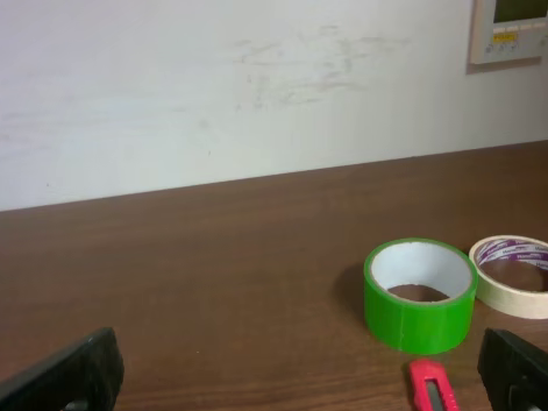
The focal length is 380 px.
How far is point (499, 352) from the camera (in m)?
0.087
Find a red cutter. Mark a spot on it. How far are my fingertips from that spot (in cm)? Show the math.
Where the fingertips would meet: at (303, 346), depth ≈ 9.5 cm
Red cutter: at (435, 402), depth ≈ 25.2 cm
Forward = object depth − fingertip depth = 25.2 − 9.5 = 15.7 cm
Right of the fingertips ≈ 8.9 cm
Down from the fingertips ≈ 9.6 cm
Straight-line distance = √(forward² + right² + down²) = √(15.7² + 8.9² + 9.6²) = 20.4 cm
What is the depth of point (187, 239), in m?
0.475
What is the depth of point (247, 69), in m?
0.547
